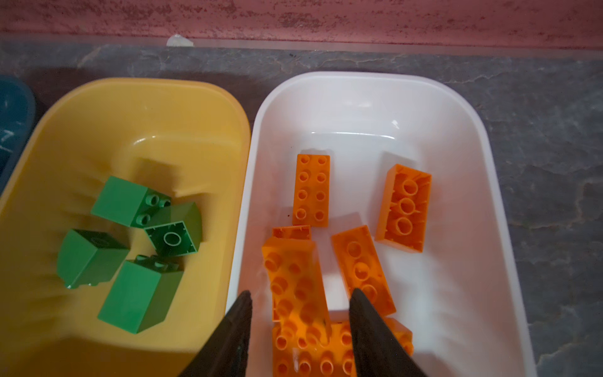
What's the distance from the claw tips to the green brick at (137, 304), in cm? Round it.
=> It measures 13 centimetres.
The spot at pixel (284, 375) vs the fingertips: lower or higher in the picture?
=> The spot at pixel (284, 375) is lower in the picture.
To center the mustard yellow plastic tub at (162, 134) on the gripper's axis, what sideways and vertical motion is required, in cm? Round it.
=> Shift 14 centimetres left and 3 centimetres up.
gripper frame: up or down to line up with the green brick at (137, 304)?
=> It's down in the gripper's frame.
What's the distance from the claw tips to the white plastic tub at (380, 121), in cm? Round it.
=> It measures 17 centimetres.
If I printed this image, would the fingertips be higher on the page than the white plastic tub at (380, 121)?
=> No.
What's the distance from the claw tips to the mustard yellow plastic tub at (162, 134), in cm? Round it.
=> It measures 21 centimetres.
